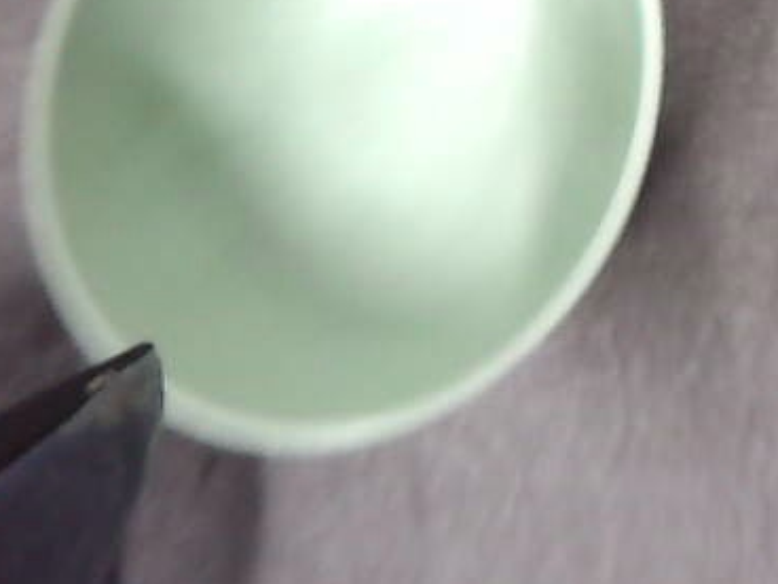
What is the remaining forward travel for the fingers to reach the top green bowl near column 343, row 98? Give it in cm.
About 12.2 centimetres, forward only.
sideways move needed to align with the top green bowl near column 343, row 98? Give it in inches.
1.6 inches left.
